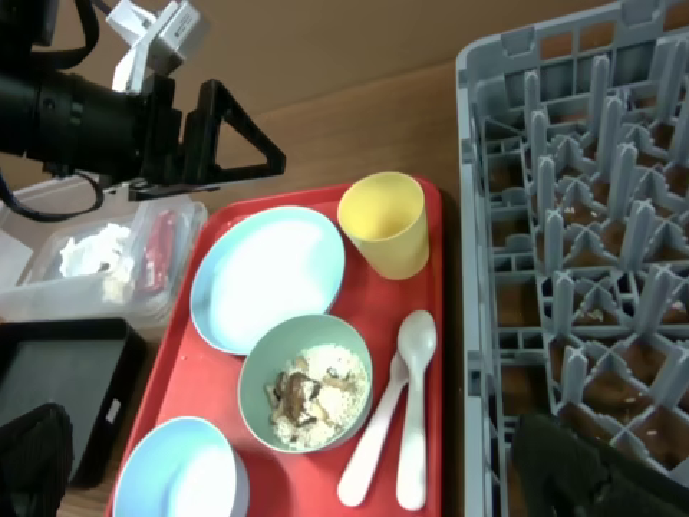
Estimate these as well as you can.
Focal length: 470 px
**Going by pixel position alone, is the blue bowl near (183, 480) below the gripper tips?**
Yes.

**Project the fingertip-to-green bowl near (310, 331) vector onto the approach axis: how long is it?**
Still 29.1 centimetres.

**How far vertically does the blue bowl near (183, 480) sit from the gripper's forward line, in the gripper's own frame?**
Estimate: 29.3 centimetres down.

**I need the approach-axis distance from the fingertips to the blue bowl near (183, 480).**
23.1 centimetres along the approach axis.

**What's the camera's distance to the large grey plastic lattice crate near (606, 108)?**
36.4 centimetres.

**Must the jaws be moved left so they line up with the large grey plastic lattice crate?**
No.

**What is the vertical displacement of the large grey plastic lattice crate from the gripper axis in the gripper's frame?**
2.7 centimetres up in the wrist view.

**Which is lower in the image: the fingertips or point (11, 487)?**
In the image, point (11, 487) appears lower than the fingertips.

